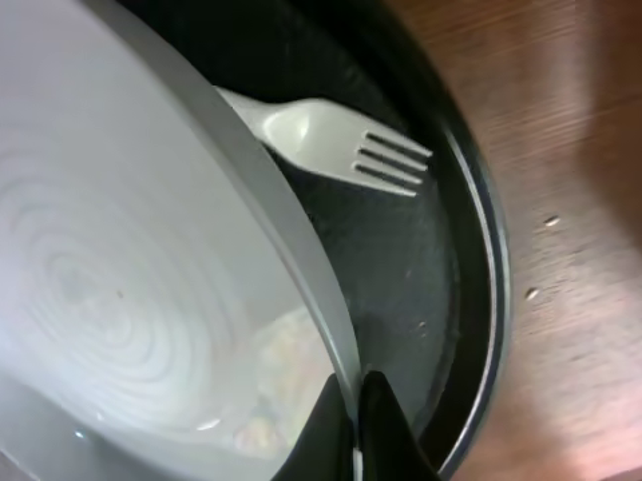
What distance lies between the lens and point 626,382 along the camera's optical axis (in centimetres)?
21.7

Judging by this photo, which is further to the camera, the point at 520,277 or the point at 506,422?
the point at 506,422

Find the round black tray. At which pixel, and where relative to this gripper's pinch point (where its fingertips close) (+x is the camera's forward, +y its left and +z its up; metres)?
[480, 254], offset (0.081, -0.058, 0.028)

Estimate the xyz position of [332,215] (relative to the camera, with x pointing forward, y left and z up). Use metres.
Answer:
(0.176, -0.005, 0.010)

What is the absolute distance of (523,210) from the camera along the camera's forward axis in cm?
17.6

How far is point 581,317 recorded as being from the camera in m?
0.199

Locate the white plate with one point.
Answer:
(109, 269)

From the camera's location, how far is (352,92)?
156 millimetres

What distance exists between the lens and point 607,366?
212mm

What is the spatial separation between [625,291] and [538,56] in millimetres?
121

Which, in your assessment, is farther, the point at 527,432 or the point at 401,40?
the point at 527,432

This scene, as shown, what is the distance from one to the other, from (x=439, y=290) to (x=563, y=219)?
2.44 inches

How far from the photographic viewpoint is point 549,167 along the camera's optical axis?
0.556ft

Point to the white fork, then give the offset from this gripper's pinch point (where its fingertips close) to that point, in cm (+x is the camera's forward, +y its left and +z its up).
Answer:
(336, 139), offset (6.3, 0.2, 7.0)

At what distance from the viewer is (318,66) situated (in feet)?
0.500

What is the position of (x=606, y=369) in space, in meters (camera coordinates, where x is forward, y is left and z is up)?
(0.213, -0.150, -0.068)

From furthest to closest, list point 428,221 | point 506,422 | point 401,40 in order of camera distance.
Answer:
point 506,422 > point 428,221 > point 401,40

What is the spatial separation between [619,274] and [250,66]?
0.607 feet

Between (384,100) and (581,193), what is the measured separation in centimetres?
9.4

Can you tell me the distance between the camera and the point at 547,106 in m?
0.160
